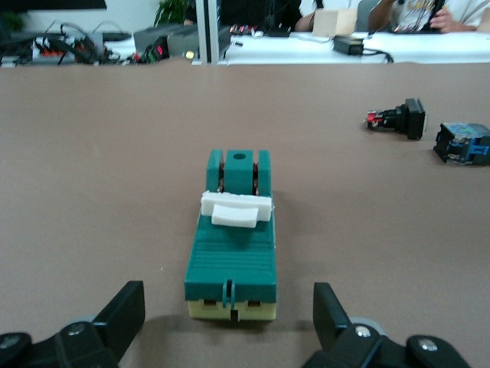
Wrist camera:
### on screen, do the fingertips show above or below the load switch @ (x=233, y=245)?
below

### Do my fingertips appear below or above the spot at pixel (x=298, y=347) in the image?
above

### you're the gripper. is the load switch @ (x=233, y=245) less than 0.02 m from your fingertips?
no

